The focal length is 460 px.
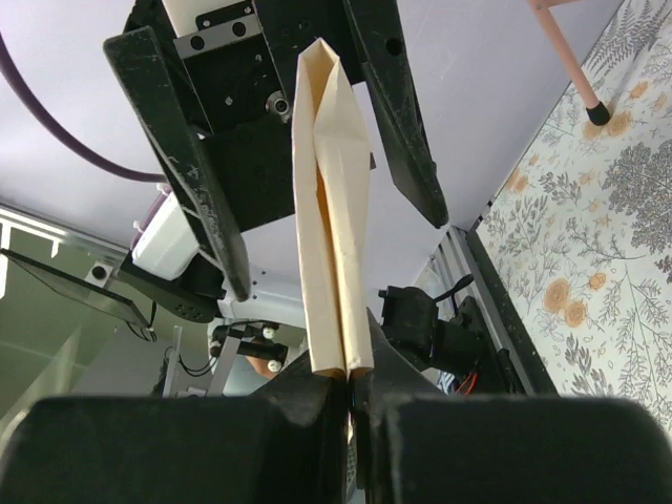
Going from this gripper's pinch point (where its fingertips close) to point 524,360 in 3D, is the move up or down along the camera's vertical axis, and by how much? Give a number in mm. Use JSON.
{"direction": "down", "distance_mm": 102}

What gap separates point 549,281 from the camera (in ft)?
1.662

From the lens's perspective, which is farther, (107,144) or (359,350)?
(107,144)

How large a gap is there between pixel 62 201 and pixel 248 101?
2.595ft

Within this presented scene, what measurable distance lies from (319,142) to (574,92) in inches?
24.39

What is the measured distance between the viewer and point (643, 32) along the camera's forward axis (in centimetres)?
51.0

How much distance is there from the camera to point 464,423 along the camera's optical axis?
0.105 feet

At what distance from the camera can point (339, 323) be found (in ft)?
0.330

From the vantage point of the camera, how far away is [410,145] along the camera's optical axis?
17.2 cm

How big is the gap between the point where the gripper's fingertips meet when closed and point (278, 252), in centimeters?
72.7

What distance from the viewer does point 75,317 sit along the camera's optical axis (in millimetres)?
3169

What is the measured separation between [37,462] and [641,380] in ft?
1.391

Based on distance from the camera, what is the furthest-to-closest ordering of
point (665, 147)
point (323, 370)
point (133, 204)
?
point (133, 204)
point (665, 147)
point (323, 370)

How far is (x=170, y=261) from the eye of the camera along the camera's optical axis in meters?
0.499

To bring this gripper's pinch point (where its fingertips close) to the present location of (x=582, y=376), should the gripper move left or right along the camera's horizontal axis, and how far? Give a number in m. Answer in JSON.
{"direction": "right", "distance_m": 0.223}

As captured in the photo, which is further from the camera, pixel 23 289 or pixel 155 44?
pixel 23 289

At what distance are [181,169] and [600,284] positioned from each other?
1.352 ft

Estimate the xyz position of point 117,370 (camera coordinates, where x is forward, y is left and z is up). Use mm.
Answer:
(2475, 1177, -637)

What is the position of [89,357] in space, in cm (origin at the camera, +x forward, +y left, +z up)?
(334.6, 178.7, -76.8)

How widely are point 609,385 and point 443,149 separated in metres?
0.481

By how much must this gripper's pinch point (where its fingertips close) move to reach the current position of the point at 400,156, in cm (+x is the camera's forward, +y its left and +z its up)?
(2.8, -2.0, 5.7)

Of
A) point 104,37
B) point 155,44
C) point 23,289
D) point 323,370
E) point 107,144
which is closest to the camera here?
point 323,370

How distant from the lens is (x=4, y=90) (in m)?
0.740

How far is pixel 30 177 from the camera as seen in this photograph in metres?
0.822

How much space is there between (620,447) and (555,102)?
0.742 m

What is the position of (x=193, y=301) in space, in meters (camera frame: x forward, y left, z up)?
(0.549, 0.169, -0.060)

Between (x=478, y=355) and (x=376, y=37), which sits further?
(x=478, y=355)
